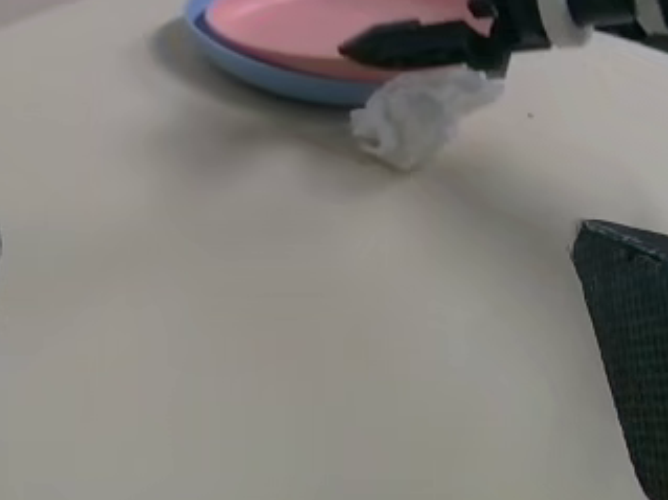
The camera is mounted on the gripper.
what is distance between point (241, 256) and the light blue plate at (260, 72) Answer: Approx. 0.152 meters
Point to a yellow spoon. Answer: I can't tell, because I don't see any yellow spoon.
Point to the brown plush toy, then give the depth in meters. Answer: I don't see the brown plush toy anywhere in the frame.
